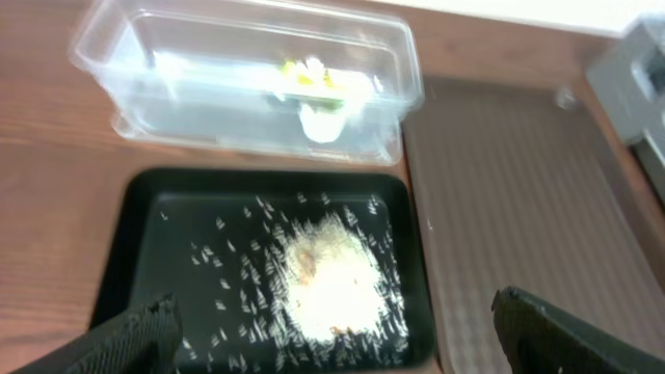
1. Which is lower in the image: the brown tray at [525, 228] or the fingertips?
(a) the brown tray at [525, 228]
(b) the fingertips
b
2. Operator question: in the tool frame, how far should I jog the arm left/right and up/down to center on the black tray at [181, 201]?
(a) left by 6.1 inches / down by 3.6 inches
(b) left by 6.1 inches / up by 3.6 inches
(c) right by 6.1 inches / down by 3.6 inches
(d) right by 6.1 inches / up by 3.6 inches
a
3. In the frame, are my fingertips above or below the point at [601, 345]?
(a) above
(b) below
a
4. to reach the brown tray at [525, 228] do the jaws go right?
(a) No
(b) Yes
b
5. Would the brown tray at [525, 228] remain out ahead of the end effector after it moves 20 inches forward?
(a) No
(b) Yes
a
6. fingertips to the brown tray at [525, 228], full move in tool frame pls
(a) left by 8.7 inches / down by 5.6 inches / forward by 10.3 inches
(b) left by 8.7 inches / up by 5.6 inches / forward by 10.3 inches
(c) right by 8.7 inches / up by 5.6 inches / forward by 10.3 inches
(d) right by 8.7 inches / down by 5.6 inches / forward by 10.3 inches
d
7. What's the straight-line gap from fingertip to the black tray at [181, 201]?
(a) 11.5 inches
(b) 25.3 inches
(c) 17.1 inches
a
